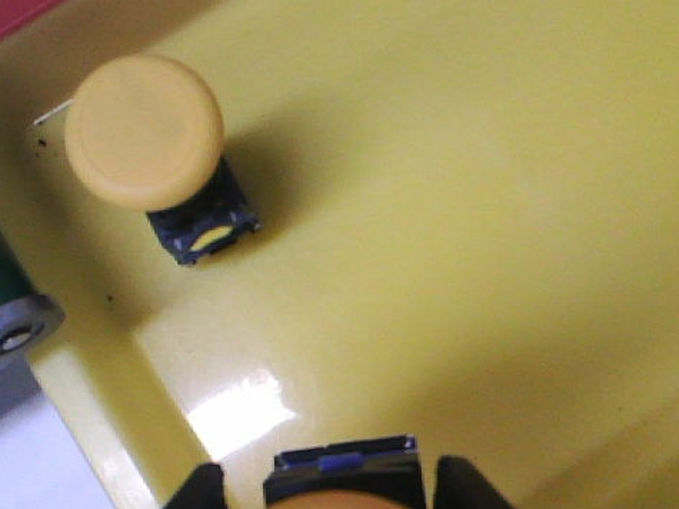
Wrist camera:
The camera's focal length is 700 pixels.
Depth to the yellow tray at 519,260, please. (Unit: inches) About 9.7 inches.
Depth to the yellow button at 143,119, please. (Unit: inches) About 6.9 inches.
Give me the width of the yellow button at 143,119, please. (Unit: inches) About 1.5 inches.
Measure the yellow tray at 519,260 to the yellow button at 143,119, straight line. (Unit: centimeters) About 13.7 centimeters.
